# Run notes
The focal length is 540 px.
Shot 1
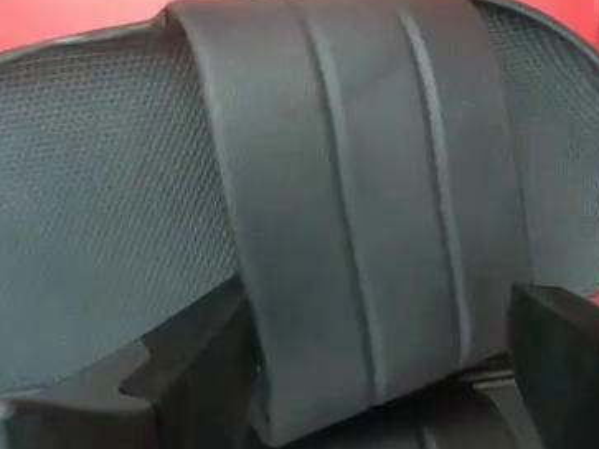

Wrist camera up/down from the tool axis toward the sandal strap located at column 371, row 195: up
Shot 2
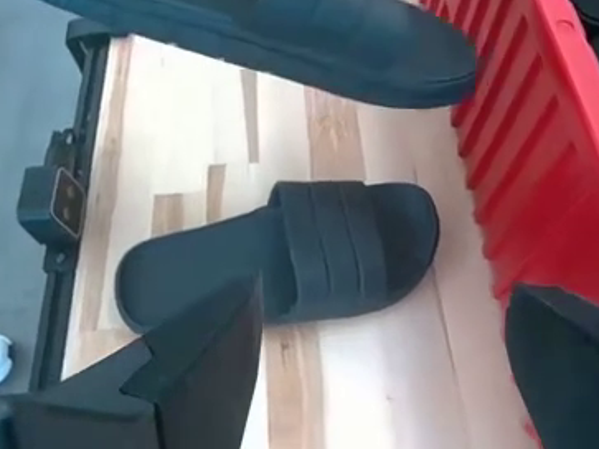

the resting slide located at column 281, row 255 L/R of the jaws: left
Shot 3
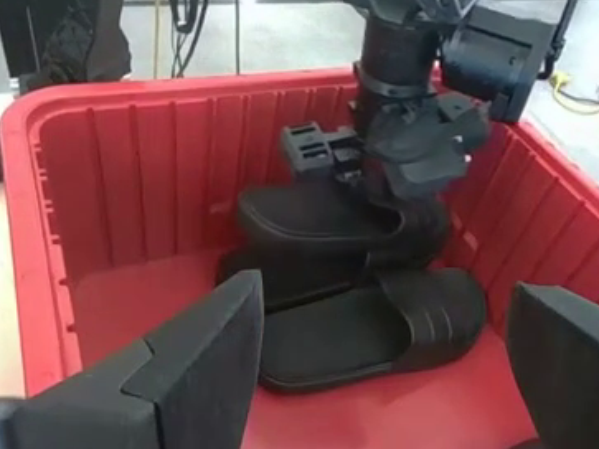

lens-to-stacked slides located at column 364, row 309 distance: 53.5 cm
